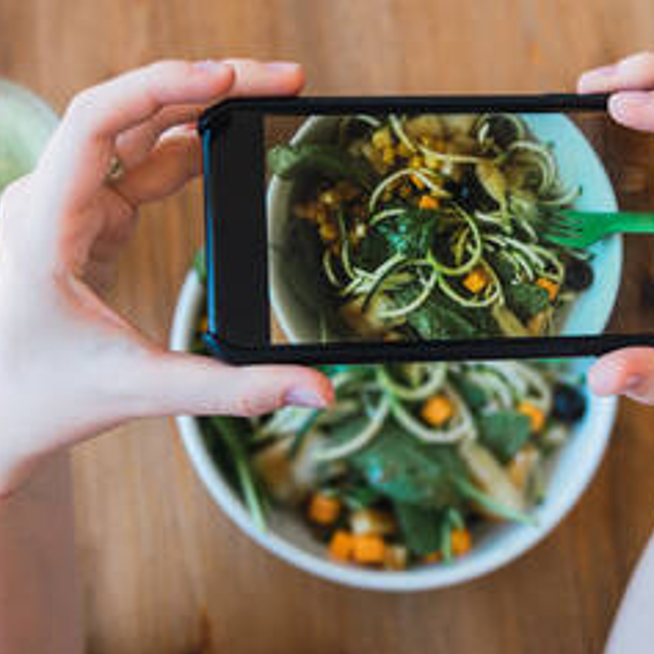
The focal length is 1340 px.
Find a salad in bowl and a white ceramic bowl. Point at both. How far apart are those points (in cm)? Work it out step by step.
Salad in bowl: at (404, 464), depth ≈ 51.9 cm
White ceramic bowl: at (412, 578), depth ≈ 49.5 cm
Difference in the image plane ≈ 4.0 cm
Depth difference = 51.9 − 49.5 = 2.4 cm
Straight-line distance = √(difference in the image plane² + depth difference²) = √(4.0² + 2.4²) = 4.7 cm
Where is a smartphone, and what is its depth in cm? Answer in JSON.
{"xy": [453, 233], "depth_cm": 40.3}
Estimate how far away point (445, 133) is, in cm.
40.5
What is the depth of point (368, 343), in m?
0.39
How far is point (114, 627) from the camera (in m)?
0.53
